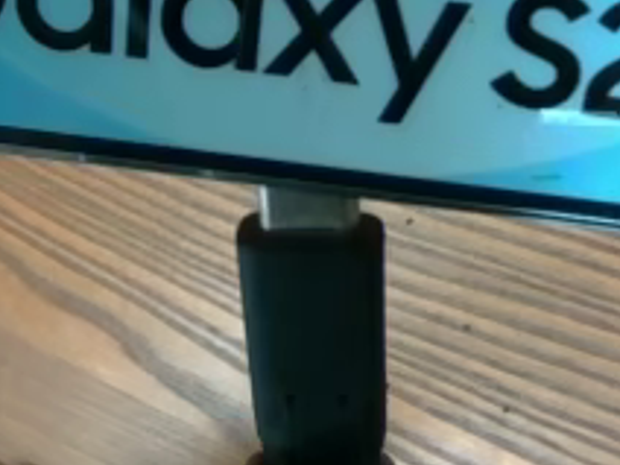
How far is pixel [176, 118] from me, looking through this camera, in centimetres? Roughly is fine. 7 cm
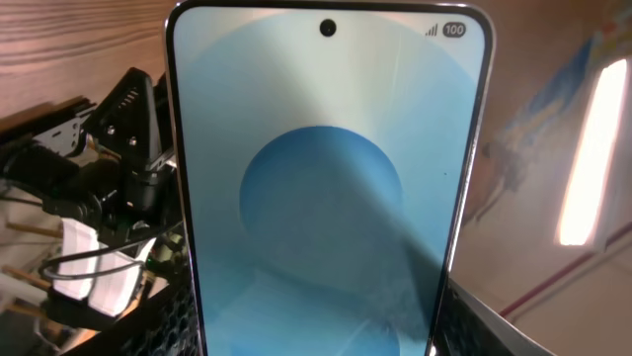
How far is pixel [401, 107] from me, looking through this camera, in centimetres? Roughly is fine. 7 cm
